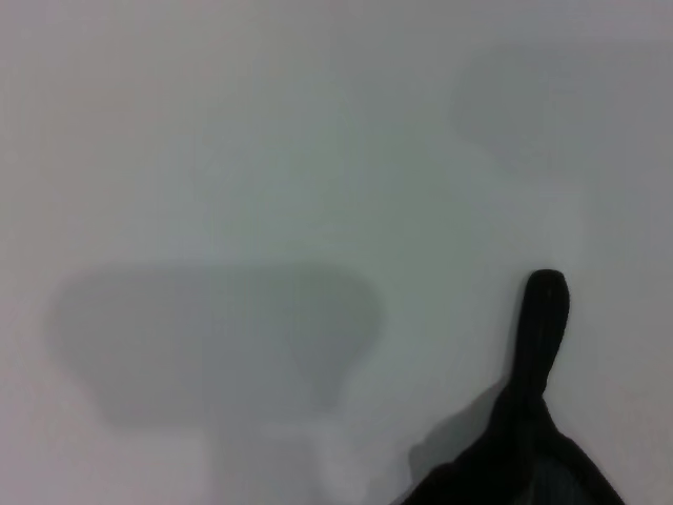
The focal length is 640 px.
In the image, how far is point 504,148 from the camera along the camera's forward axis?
24.2 cm

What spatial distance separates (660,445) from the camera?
211 mm

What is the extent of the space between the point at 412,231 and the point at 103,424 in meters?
0.118

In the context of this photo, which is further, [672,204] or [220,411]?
[672,204]

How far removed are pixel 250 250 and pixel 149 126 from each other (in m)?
0.058

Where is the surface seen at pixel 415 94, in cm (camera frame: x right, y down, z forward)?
(3.3, -6.2, 24.6)

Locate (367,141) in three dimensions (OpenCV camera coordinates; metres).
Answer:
(0.014, -0.042, 0.237)

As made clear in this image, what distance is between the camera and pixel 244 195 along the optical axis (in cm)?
22.4

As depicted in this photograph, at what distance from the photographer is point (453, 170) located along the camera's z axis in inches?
9.33

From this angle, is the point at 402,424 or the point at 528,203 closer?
the point at 402,424

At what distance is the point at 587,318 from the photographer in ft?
0.733

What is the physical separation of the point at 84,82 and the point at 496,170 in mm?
153

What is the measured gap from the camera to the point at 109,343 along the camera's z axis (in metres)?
0.201

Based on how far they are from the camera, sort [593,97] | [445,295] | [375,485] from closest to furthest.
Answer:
[375,485] < [445,295] < [593,97]

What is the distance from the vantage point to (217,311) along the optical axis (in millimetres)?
209

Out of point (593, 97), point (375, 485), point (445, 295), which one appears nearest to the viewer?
point (375, 485)

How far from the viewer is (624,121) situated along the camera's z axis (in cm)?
25.3

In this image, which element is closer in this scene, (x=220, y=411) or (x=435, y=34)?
(x=220, y=411)

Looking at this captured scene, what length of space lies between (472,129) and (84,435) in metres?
0.170

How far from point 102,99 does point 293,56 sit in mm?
72

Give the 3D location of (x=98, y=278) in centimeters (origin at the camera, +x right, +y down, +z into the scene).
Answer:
(-7.4, 0.7, 20.8)

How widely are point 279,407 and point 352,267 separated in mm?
53

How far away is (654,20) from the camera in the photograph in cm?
27.2
